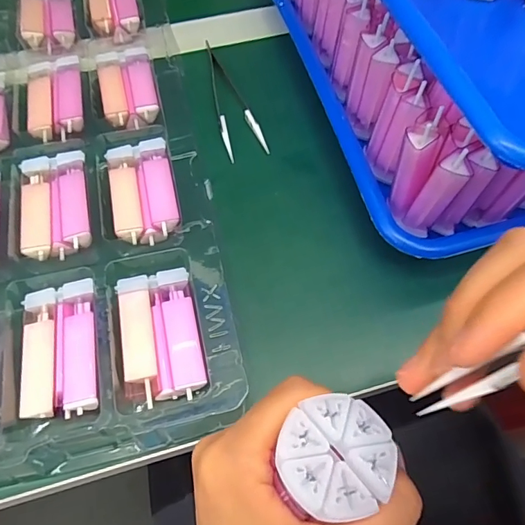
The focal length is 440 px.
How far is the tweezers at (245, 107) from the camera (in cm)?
33.2
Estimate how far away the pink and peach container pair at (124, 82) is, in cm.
32.7
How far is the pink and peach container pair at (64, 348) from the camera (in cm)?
23.1
